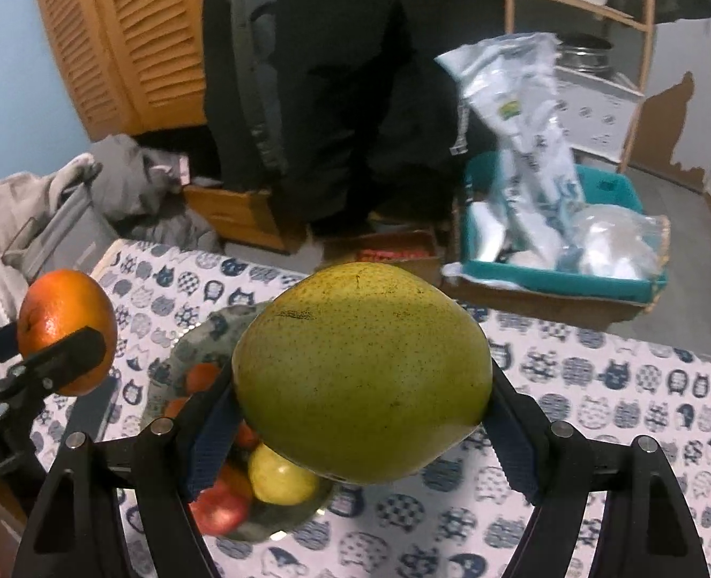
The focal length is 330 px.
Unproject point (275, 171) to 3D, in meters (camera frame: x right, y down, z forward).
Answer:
(-0.151, -0.219, 0.579)

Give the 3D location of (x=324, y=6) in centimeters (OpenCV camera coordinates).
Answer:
(-4.2, -35.8, 30.7)

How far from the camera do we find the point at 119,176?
62.5 cm

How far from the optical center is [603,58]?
0.419 meters

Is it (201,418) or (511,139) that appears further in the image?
(511,139)

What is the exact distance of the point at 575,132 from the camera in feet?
1.600

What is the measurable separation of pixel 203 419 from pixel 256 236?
0.865 meters

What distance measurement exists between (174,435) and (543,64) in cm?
58.0

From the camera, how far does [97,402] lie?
33.1cm

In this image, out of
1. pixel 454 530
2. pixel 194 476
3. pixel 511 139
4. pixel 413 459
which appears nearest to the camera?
pixel 194 476

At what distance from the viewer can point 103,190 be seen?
0.605 metres

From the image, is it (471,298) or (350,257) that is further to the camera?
(350,257)

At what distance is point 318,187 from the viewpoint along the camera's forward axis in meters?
0.513

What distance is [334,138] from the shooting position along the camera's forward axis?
0.459 m

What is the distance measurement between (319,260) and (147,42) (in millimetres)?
737

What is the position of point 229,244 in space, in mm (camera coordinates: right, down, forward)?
(-393, -135, 973)

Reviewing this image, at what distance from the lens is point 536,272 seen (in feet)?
1.304

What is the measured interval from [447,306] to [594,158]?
2.218 ft

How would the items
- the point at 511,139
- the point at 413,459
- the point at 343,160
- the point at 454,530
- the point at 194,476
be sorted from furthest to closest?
1. the point at 343,160
2. the point at 511,139
3. the point at 454,530
4. the point at 413,459
5. the point at 194,476

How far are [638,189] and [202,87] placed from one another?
1618 mm

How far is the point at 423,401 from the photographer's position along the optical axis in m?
0.081

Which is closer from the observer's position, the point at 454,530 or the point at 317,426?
the point at 317,426

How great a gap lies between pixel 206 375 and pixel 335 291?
29.0 centimetres
